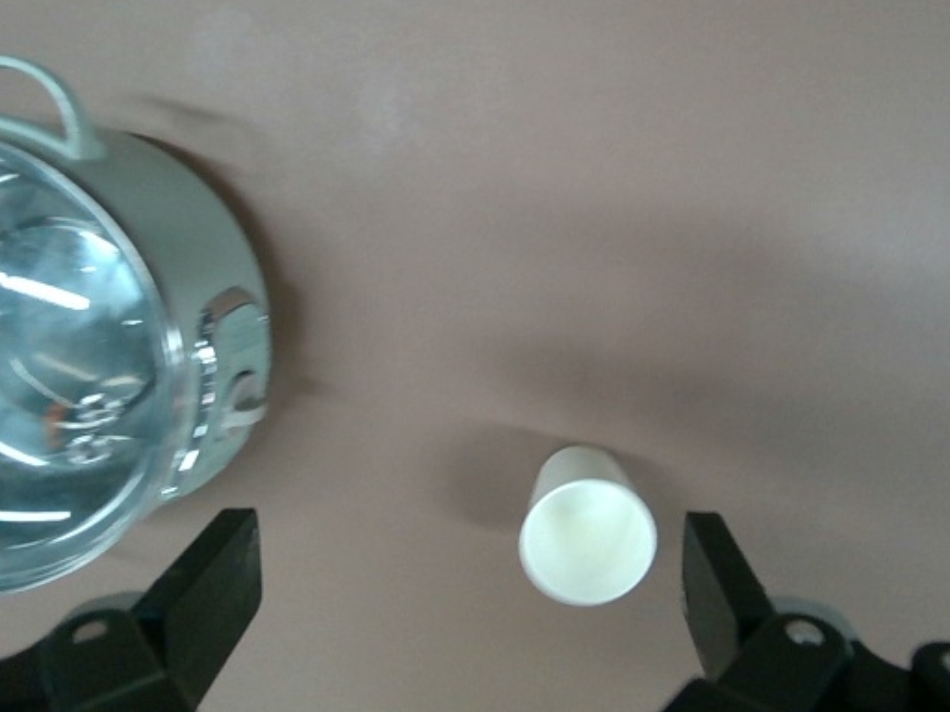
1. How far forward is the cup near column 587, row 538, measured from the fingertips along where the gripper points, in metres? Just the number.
0.253
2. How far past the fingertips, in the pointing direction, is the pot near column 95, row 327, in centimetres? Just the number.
28.2
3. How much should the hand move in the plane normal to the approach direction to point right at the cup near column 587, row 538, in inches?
right by 2.0, down by 4.5
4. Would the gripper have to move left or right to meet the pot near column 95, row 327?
left
